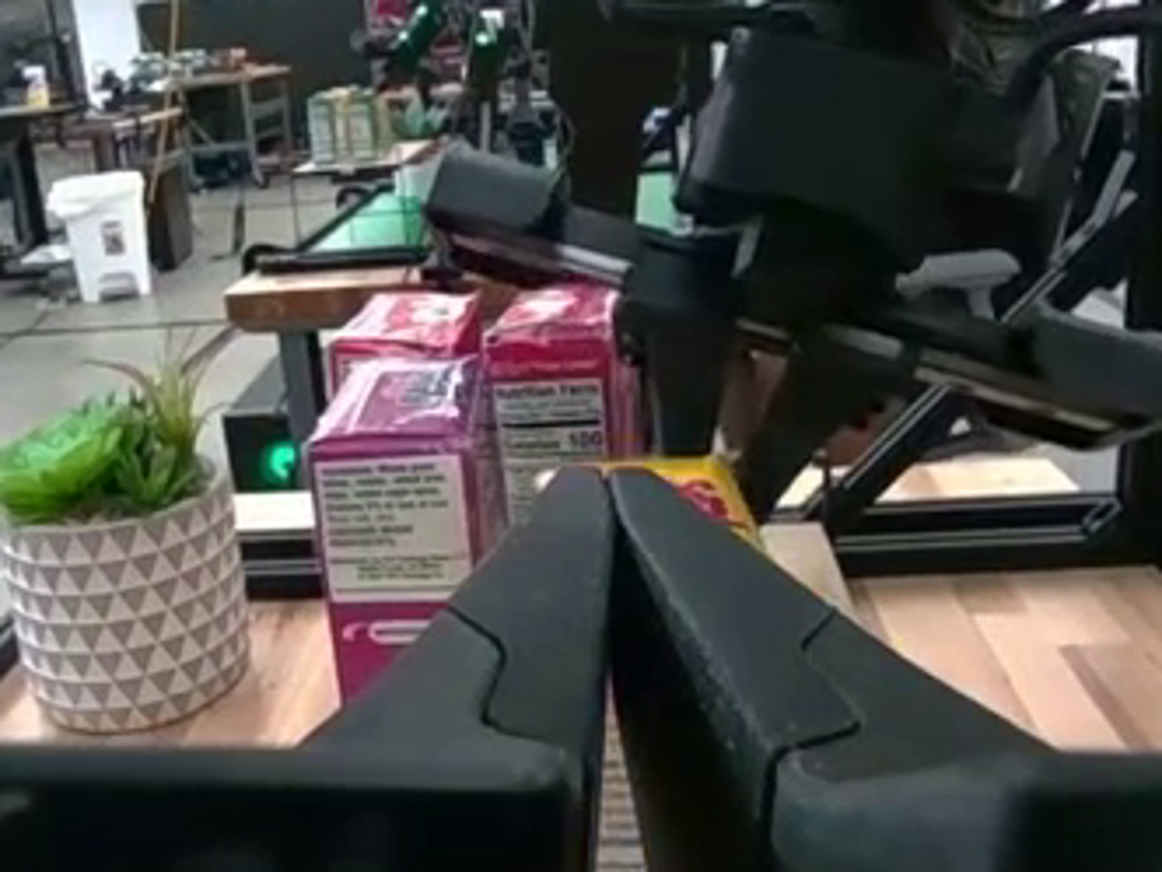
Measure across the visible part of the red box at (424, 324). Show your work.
True size ≈ 5.3 cm
Edges: (330, 350), (476, 311)
Size in pixels = sqrt((476 - 330)^2 + (350 - 311)^2) = 151 px
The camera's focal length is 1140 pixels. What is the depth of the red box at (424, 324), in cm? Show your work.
Distance = focal length * true size / size in pixels = 1140 * 5.3 / 151 = 40.0 cm
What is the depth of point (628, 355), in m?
0.299
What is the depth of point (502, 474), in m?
0.366
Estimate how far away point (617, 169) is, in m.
0.604
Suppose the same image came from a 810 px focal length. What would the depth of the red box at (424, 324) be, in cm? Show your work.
Distance = focal length * true size / size in pixels = 810 * 5.3 / 151 = 28.4 cm
